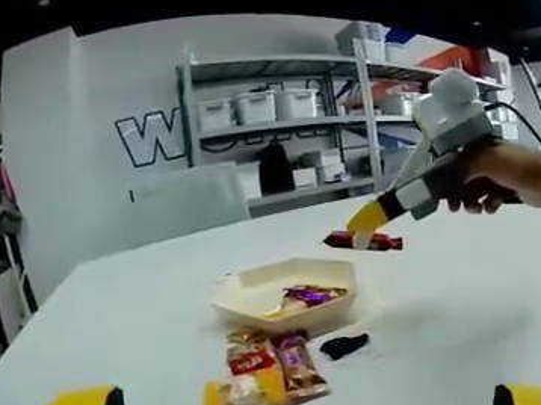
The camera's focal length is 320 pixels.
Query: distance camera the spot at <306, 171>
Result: 281.7 cm
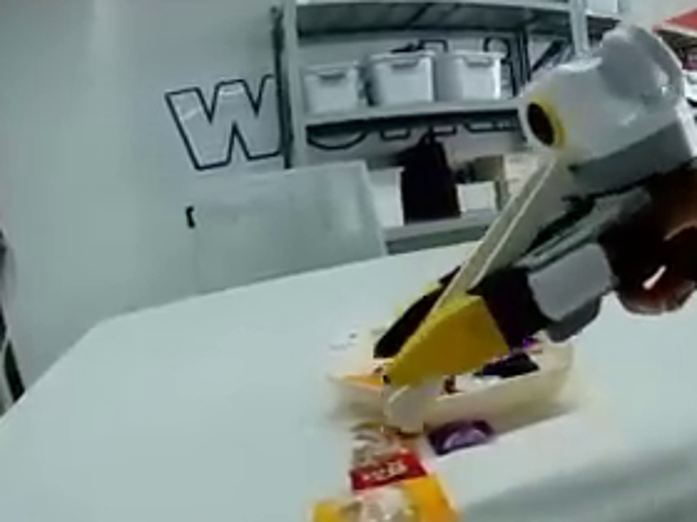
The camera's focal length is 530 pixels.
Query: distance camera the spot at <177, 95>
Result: 262.8 cm
